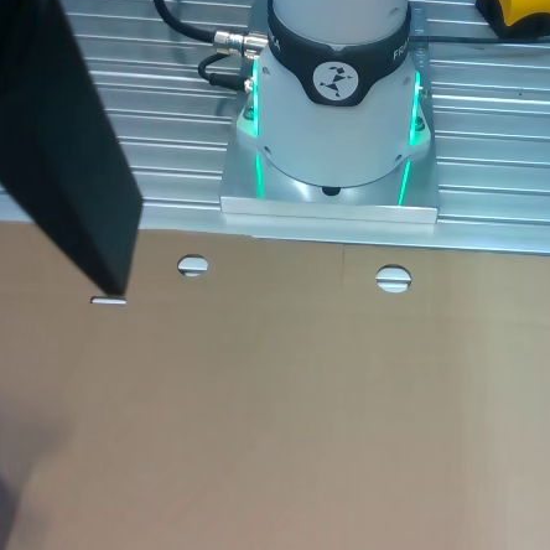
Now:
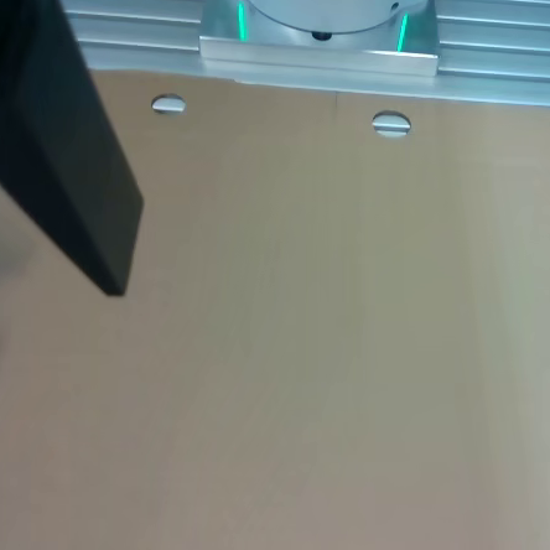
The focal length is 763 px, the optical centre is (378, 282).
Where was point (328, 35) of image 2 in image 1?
[337, 189]
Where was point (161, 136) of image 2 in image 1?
[185, 299]
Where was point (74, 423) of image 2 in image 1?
out of view
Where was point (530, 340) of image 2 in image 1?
[514, 507]
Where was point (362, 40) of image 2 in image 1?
[367, 192]
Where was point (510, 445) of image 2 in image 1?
out of view
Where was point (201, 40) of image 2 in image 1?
[222, 198]
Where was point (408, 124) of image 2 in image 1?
[409, 277]
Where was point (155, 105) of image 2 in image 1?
[181, 266]
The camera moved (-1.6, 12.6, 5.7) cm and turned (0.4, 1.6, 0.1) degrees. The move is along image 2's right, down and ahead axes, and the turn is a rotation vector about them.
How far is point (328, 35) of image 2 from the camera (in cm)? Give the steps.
Same point in image 1: (337, 189)
Lens distortion: small
Corrected for the turn = (337, 189) rotated by (-0.4, -1.6, -0.1) degrees = (315, 194)
Disparity in y = 194 - 35 = 159 px
Pixels from centre = 194 - 282 = -88 px
Depth = (focal length * move down - pixels from centre * move ahead) / disparity = (763 * 12.6 - (-88) * 5.7) / 159 = (9613.8 - (-501.6)) / 159 = 10115.4 / 159 = 63.6 cm
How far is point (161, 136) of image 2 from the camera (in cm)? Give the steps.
Same point in image 1: (185, 299)
Lens distortion: small
Corrected for the turn = (185, 299) rotated by (-0.4, -1.6, -0.1) degrees = (162, 305)
Disparity in y = 305 - 136 = 169 px
Pixels from centre = 305 - 282 = 23 px
Depth = (focal length * move down - pixels from centre * move ahead) / disparity = (763 * 12.6 - 23 * 5.7) / 169 = (9613.8 - 131.1) / 169 = 9482.7 / 169 = 56.1 cm
